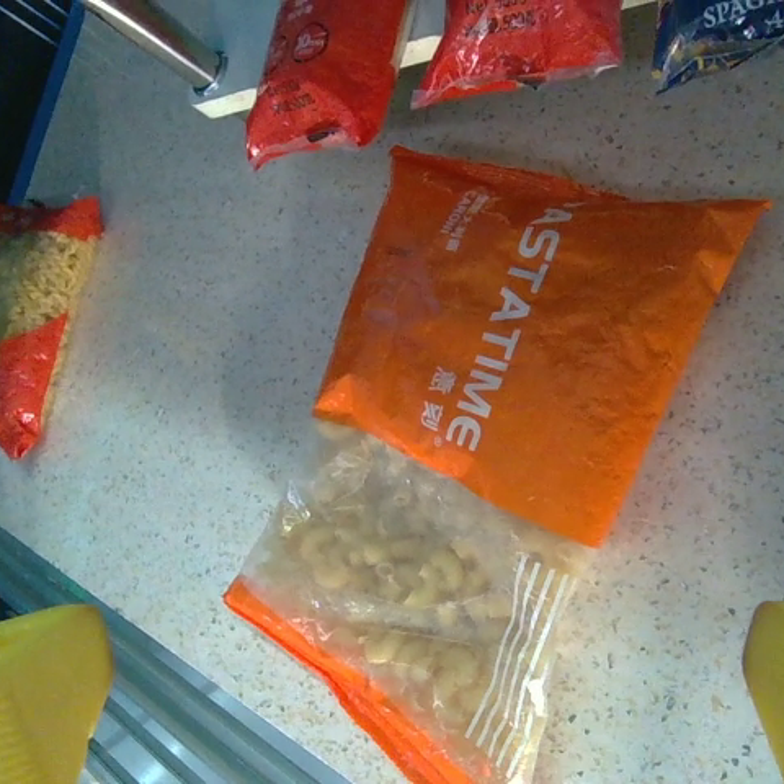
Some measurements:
The side of the image the red bag at pixel (332,66) must move toward to reach the orange bag at pixel (528,311) is the right.
The vertical direction in the image that takes the gripper away from the red bag at pixel (332,66) is down.
The answer for where the orange bag at pixel (528,311) is vertically in the image relative to the red bag at pixel (332,66) is down.
